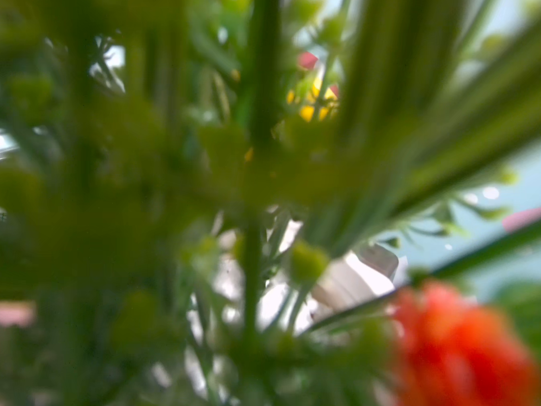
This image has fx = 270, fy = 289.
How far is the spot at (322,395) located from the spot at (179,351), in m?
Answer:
Approximately 0.041 m
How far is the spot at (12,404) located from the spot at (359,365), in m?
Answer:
Approximately 0.095 m
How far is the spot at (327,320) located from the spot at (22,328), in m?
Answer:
Approximately 0.084 m
